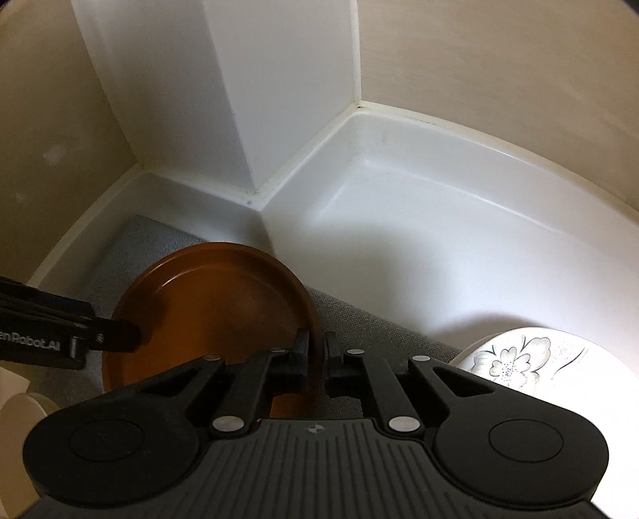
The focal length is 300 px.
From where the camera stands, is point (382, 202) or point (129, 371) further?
point (382, 202)

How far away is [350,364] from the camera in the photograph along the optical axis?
98 mm

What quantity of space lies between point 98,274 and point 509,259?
1.126ft

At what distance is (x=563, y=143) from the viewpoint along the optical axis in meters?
0.15

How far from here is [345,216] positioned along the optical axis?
0.768 feet

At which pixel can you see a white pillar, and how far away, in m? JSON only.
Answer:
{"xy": [240, 100], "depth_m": 0.153}

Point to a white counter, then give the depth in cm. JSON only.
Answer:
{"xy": [419, 240], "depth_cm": 21.4}

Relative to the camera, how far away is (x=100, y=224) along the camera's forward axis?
8.65 inches

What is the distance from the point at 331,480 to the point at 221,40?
7.10 inches

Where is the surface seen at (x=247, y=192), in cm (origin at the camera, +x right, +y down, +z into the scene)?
(-5.1, -5.0, 19.8)

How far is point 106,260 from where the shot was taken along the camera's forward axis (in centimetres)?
22.2

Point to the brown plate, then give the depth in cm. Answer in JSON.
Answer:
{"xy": [216, 315], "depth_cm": 16.4}

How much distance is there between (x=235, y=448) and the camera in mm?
48

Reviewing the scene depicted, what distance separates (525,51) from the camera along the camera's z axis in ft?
0.40

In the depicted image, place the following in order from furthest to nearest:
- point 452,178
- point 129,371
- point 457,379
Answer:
point 452,178, point 129,371, point 457,379

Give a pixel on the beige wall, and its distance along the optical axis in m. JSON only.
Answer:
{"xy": [499, 72], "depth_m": 0.143}

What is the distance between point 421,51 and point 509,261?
0.553ft

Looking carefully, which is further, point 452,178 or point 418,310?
point 452,178

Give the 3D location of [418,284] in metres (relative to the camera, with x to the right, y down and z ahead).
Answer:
(0.065, 0.012, 0.192)

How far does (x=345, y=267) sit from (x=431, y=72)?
15.7 cm

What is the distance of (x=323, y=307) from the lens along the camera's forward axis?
0.19 metres
